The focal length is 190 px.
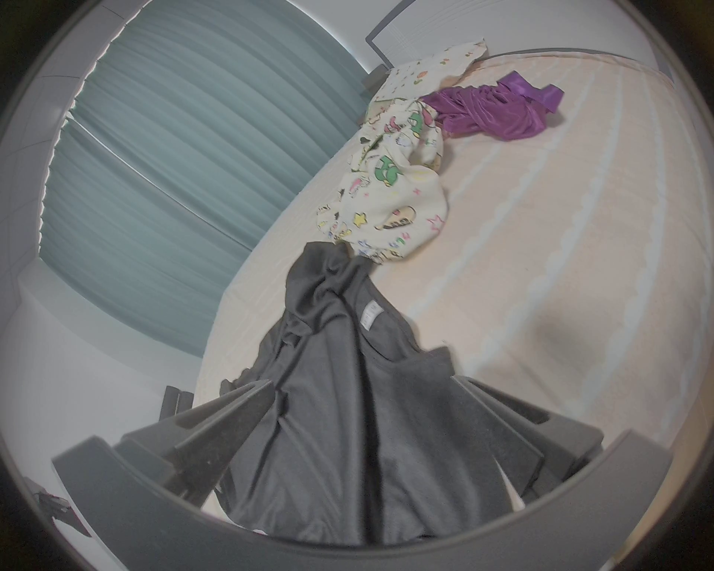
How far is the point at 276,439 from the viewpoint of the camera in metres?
0.209

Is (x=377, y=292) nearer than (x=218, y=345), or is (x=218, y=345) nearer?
(x=377, y=292)

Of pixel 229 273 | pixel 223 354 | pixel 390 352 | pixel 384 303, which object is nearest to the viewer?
pixel 390 352

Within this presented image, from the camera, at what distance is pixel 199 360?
1923mm

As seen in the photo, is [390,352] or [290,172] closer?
[390,352]

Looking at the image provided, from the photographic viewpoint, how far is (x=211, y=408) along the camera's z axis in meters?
0.053

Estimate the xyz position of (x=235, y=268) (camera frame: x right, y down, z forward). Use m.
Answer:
(-1.086, -0.156, 1.557)

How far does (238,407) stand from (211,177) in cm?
168.8

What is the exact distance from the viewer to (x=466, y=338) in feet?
0.464

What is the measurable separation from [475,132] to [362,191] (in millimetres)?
248

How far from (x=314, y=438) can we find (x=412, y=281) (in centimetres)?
20.5

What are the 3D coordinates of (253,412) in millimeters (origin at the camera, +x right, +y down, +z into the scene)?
(-45, 55, 69)

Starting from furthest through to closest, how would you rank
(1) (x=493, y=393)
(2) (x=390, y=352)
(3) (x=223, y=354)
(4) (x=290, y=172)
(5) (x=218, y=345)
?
1. (4) (x=290, y=172)
2. (5) (x=218, y=345)
3. (3) (x=223, y=354)
4. (2) (x=390, y=352)
5. (1) (x=493, y=393)

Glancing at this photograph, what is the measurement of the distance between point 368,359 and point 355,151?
0.817 metres

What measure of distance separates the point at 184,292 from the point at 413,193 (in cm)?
213.5

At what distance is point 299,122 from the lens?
112.3 cm

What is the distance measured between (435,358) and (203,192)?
174.4 cm

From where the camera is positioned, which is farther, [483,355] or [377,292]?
[377,292]

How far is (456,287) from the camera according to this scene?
0.168 metres

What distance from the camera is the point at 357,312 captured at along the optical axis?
9.13 inches

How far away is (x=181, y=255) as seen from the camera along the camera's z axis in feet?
4.238

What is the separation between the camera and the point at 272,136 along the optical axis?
1111mm

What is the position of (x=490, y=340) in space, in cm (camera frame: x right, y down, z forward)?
(10.4, 4.2, 12.8)
